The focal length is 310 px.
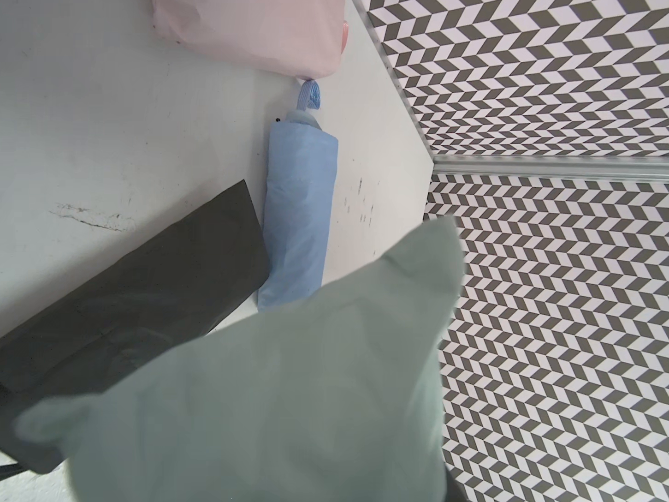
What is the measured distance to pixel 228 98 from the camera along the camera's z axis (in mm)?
250

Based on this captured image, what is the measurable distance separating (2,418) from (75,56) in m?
0.170

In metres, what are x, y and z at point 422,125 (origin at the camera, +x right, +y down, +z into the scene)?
(0.168, -0.221, 0.603)

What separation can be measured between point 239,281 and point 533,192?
2.126ft

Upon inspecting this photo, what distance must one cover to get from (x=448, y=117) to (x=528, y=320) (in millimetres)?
407

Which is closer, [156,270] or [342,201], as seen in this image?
[156,270]

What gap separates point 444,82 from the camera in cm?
48.5

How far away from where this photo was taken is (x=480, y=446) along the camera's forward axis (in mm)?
654

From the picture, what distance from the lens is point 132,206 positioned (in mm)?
199

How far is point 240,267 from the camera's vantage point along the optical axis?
0.748 feet

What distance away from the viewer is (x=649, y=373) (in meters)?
0.524

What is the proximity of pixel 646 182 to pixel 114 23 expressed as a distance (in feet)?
2.545

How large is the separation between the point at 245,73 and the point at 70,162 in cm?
14.7

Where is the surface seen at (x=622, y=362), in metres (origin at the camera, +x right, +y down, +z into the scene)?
(0.516, 0.187, 0.545)

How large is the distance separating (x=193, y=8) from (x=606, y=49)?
44.6 centimetres

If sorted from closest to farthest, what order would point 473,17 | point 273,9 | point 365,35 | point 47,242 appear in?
point 47,242
point 273,9
point 473,17
point 365,35

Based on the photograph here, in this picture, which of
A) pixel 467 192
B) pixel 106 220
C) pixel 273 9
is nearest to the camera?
pixel 106 220

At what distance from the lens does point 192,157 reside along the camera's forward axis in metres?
0.230

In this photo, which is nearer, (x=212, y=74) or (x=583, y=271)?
(x=212, y=74)

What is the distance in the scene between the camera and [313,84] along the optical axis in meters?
0.306

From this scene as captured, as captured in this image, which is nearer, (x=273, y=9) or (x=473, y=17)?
(x=273, y=9)

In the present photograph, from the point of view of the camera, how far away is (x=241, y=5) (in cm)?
20.9

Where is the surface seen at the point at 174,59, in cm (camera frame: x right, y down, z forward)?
(-10.5, -11.7, 21.1)
